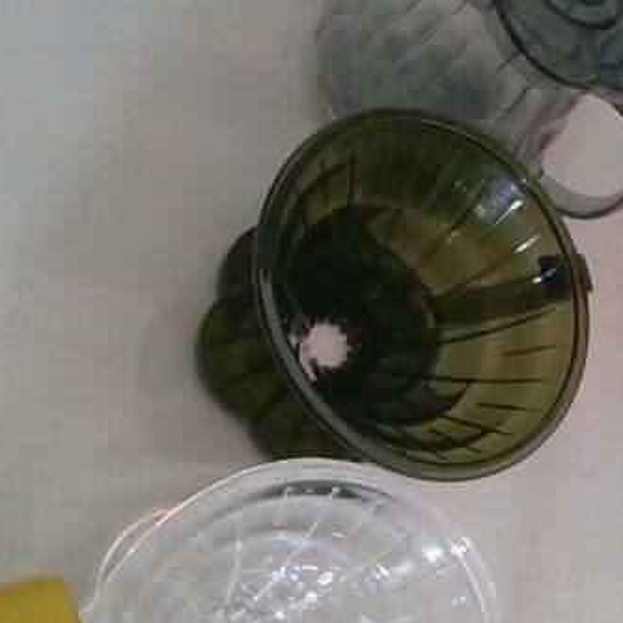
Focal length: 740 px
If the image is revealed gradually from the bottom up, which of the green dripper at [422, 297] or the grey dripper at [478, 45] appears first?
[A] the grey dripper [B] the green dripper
B
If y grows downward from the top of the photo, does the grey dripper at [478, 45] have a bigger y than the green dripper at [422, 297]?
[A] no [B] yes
A
